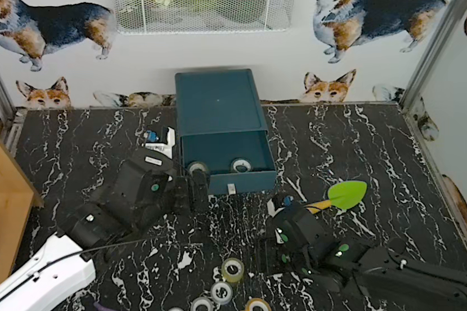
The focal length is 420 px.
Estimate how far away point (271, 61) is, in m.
1.167
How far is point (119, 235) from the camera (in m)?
0.523
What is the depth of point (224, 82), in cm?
98.8
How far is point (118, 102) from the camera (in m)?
1.268
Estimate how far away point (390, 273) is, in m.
0.566
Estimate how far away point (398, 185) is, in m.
1.068
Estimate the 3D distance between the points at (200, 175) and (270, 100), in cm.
67.7
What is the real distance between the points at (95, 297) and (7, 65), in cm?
66.6
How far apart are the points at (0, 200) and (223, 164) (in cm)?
51.2
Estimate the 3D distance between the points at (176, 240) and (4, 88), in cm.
66.6
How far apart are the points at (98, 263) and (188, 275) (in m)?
0.435
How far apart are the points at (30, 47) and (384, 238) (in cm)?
100.1
